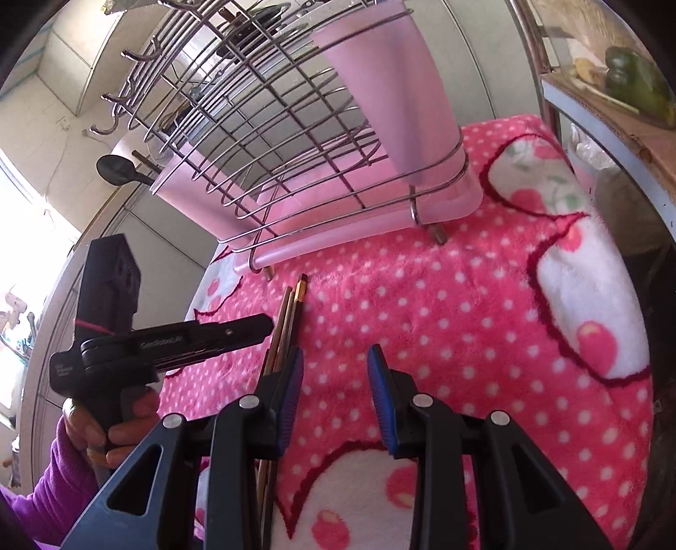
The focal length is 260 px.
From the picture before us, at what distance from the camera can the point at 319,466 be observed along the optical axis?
0.145 metres

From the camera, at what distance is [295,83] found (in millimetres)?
641

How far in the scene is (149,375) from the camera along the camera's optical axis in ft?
0.424

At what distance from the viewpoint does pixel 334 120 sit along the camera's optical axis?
2.454ft

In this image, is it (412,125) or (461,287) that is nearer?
(412,125)

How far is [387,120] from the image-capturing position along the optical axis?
0.128 m

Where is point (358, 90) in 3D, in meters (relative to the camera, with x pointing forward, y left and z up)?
(0.115, -0.012, 0.110)

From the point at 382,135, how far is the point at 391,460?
0.644ft

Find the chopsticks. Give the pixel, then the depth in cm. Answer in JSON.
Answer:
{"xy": [287, 317], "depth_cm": 22.6}

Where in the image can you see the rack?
[274, 126]

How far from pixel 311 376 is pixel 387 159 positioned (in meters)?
0.195

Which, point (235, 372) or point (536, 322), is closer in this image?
point (536, 322)

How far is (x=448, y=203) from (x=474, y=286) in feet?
0.192

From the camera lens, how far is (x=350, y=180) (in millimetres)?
225

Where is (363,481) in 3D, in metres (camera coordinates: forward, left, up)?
(0.125, -0.016, -0.116)

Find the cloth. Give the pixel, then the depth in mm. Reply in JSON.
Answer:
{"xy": [444, 317], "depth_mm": 156}

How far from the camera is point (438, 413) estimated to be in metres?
0.069

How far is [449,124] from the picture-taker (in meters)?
0.127

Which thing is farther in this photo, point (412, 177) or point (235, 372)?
point (235, 372)

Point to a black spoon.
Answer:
(117,169)

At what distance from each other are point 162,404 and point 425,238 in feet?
1.278
